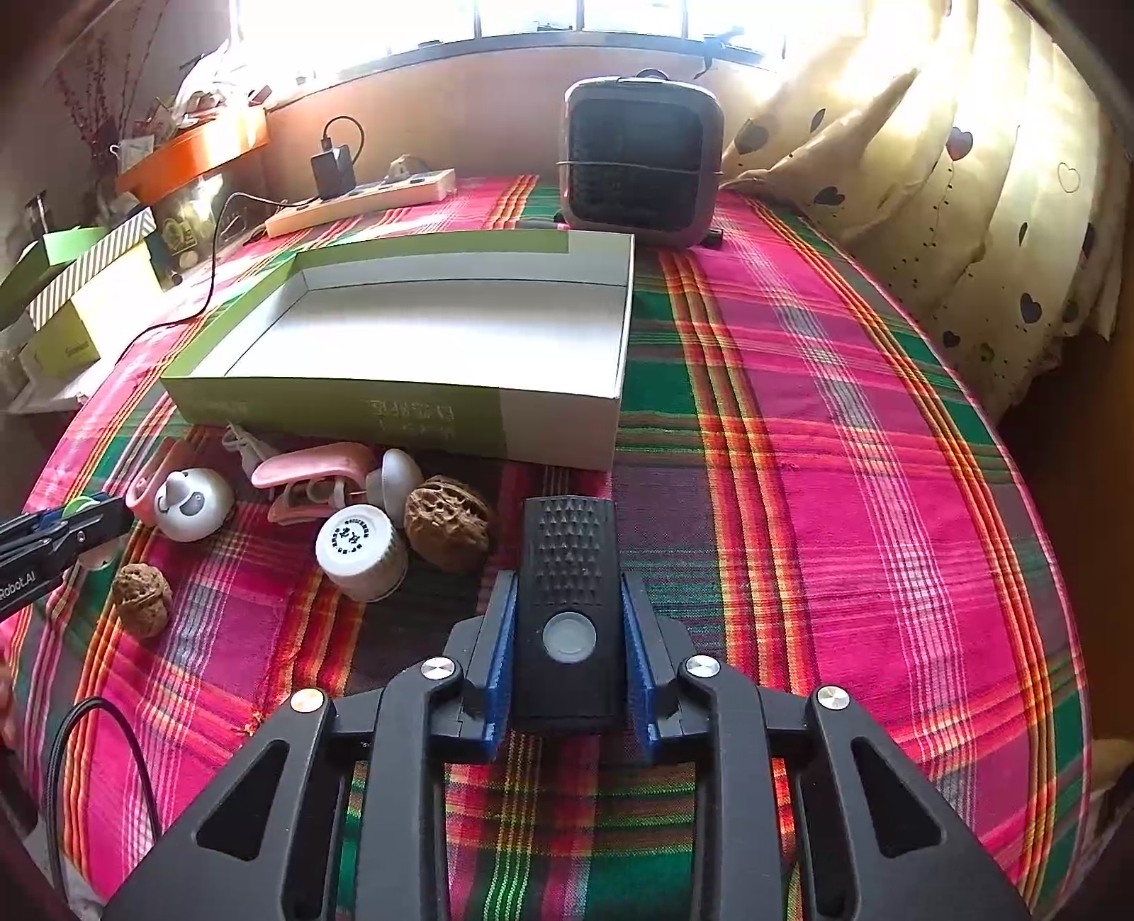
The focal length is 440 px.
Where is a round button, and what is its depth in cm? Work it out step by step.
Position in the image: (568, 635)
Opposite edges: (542, 637), (596, 637)
Span in the image = 596 - 542 = 54 px
Real span ≈ 1.3 cm
Depth = focal length * real span / span in the image = 440 * 1.3 / 54 = 10.6 cm
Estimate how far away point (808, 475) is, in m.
0.156
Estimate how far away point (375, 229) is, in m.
0.349
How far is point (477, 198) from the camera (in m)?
0.405
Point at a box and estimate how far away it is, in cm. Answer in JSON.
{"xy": [486, 343], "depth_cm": 20.8}
